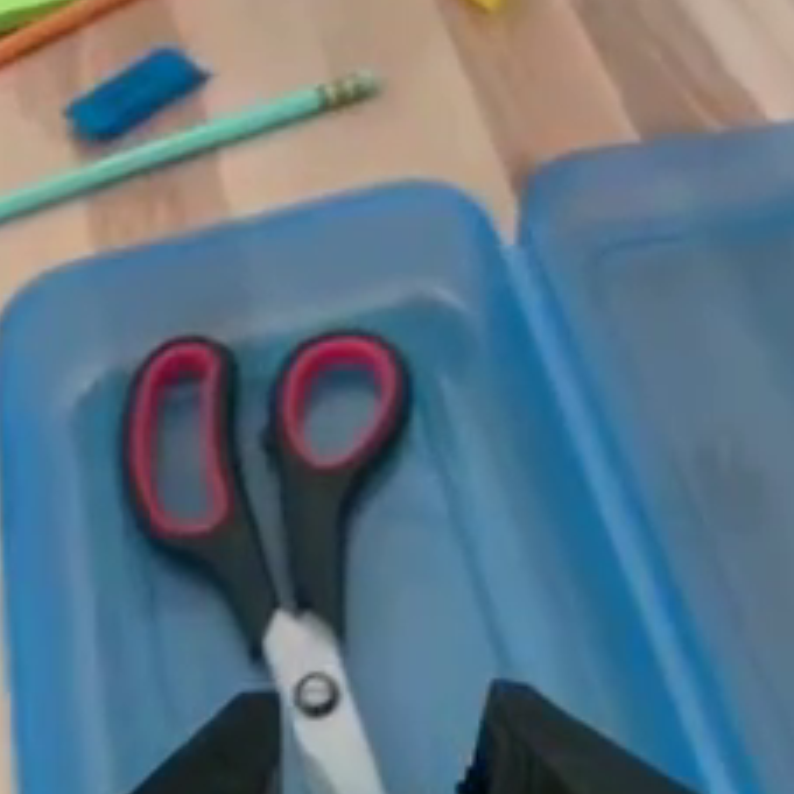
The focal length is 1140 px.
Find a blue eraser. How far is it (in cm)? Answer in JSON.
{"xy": [159, 78], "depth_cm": 40.1}
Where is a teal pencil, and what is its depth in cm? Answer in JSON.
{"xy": [337, 96], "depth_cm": 38.3}
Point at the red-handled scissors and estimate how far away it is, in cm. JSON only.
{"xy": [288, 627], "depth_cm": 28.0}
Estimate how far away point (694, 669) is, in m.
0.258
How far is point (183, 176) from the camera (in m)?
0.381
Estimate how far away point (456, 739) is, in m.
0.267
